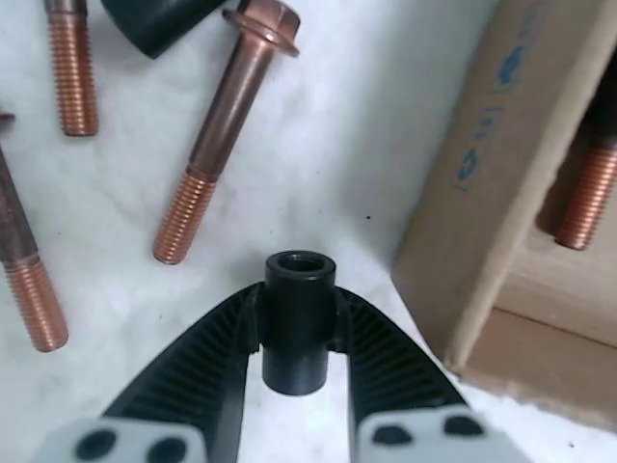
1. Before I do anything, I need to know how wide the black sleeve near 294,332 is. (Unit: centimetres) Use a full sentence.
Width-wise, the black sleeve near 294,332 comes in at 2.7 cm.
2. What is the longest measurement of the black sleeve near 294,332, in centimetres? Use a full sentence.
Tip to tip, the black sleeve near 294,332 measures about 4.1 cm.
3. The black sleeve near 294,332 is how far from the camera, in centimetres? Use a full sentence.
Relative to the camera, the black sleeve near 294,332 sits at a depth of 11.5 cm.
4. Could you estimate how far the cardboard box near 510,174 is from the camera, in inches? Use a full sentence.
From the lens, the cardboard box near 510,174 is about 3.2 in away.
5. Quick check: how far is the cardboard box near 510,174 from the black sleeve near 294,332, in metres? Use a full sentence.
The real-world distance between the cardboard box near 510,174 and the black sleeve near 294,332 is approximately 0.065 m.
